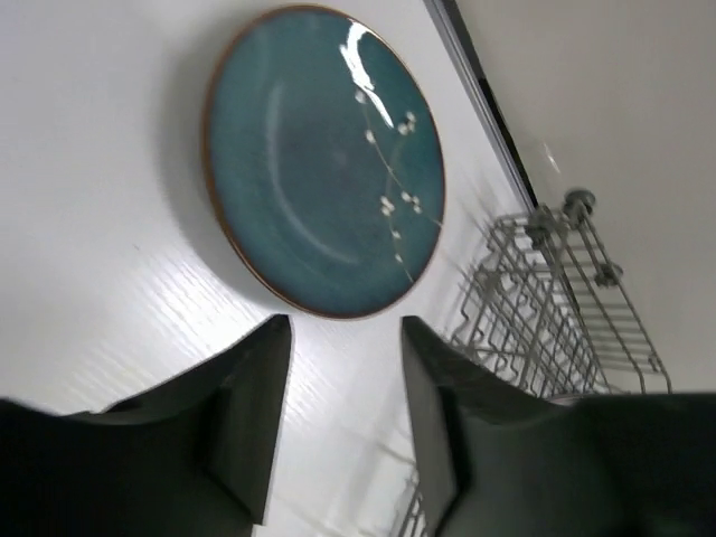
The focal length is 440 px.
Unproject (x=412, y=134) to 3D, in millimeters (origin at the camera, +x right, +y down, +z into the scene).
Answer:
(42, -116, 362)

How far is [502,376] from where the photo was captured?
482mm

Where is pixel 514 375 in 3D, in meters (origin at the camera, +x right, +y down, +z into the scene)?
(0.174, 0.115, 0.498)

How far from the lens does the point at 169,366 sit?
24.9 cm

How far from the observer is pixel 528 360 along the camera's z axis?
1.388ft

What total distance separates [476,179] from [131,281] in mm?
348

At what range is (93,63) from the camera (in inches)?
8.95

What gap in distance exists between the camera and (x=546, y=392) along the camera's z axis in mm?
552

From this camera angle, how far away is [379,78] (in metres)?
0.34

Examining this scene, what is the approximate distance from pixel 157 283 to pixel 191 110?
10.6 centimetres

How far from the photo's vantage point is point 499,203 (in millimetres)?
489

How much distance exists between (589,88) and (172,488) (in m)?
0.50

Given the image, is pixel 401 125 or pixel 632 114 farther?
pixel 632 114

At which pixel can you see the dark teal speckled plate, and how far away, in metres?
(324,157), 0.317 metres

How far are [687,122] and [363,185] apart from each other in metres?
0.33

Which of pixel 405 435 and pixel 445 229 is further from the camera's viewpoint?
pixel 445 229

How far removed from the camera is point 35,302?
20.8 cm
